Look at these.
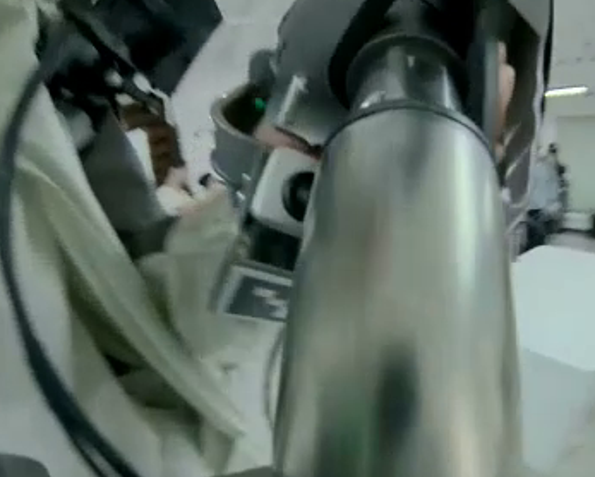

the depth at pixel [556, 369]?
Around 424 millimetres

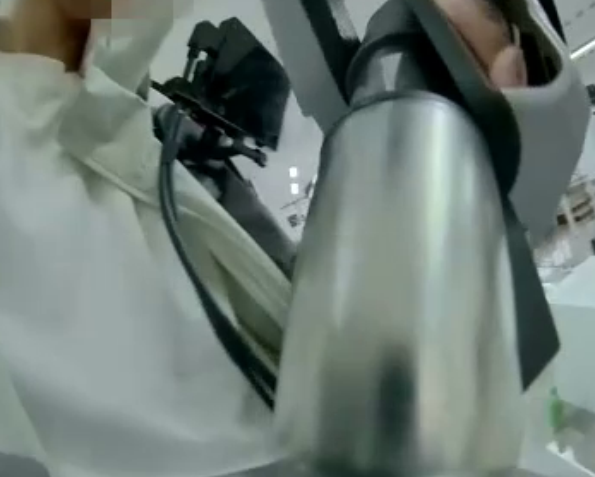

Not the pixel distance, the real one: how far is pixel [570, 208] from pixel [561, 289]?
Around 3561 millimetres

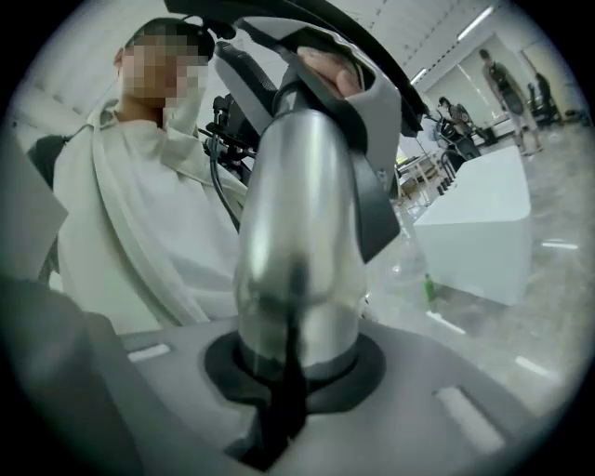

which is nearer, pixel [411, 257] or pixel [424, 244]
Pixel [424, 244]

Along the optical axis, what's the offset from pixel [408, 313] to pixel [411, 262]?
Around 455 millimetres

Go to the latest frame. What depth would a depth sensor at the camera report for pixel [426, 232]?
Around 732 millimetres

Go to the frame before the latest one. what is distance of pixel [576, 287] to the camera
Around 589 millimetres

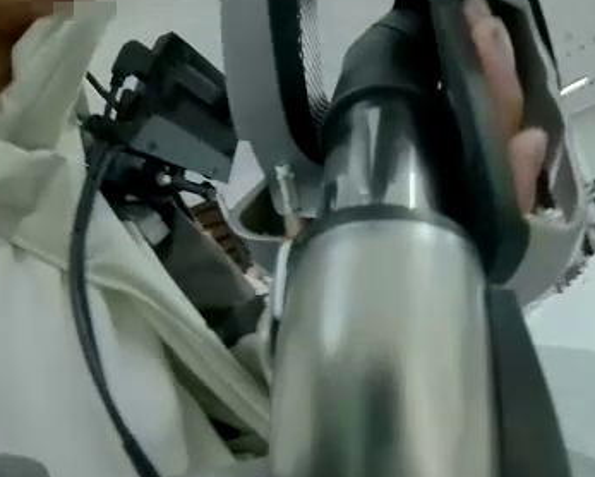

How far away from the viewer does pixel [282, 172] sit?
Around 127 millimetres

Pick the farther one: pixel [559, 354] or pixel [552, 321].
Pixel [552, 321]

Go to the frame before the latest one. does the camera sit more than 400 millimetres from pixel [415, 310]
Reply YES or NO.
YES

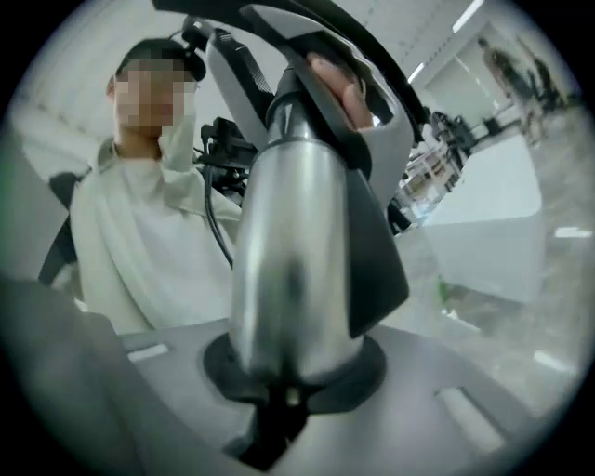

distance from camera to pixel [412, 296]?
Around 970 millimetres

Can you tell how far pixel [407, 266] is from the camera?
Around 1335 millimetres

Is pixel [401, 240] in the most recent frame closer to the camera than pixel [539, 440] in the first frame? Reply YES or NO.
NO

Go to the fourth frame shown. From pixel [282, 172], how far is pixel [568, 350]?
Around 940 millimetres

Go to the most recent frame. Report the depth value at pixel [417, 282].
Around 1047 millimetres

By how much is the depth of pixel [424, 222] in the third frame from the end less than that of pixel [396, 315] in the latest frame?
192 millimetres

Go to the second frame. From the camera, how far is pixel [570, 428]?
Around 445 millimetres

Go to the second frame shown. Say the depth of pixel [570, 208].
Around 2557 millimetres

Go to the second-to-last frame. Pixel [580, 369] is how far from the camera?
Around 398 millimetres

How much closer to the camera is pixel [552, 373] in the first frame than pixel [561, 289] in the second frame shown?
218 millimetres

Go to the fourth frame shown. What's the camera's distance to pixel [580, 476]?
Around 275 millimetres

